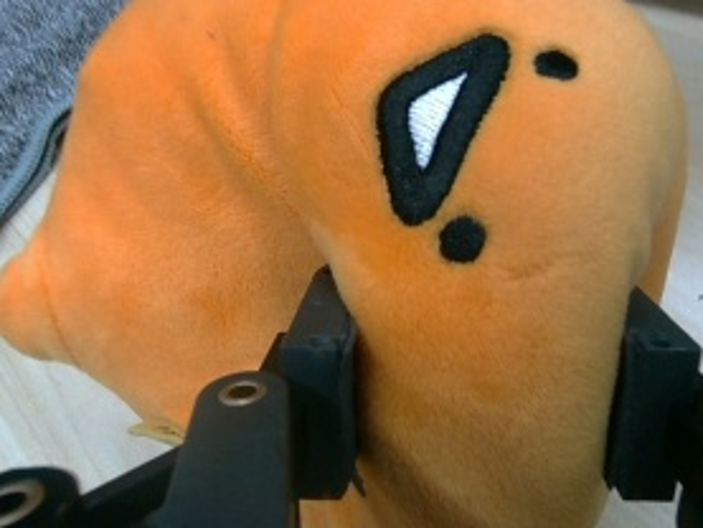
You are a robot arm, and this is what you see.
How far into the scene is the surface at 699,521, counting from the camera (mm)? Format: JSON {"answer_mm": 62}
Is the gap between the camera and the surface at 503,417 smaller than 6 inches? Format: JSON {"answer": true}
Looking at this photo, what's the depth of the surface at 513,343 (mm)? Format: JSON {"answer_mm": 68}
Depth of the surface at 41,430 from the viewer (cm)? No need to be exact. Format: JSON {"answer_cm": 17}
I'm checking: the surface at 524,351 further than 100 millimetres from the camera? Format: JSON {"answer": false}
